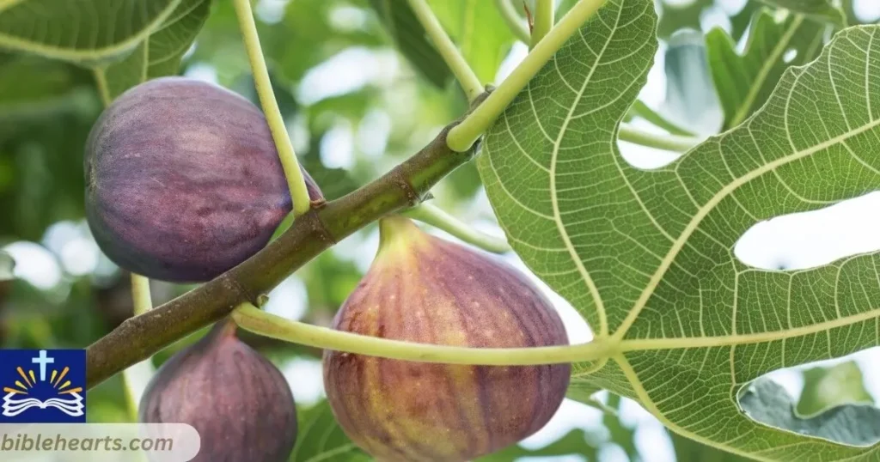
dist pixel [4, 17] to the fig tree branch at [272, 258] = 4.4 inches
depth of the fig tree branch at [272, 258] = 13.0 inches
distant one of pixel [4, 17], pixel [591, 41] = pixel [4, 17]
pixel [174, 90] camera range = 13.5 inches
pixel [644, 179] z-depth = 12.3 inches
